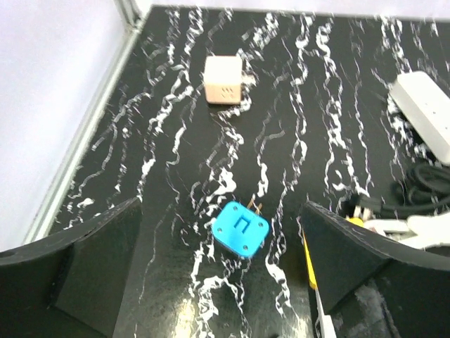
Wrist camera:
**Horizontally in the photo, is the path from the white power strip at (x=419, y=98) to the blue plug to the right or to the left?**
left

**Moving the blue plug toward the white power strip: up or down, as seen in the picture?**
up

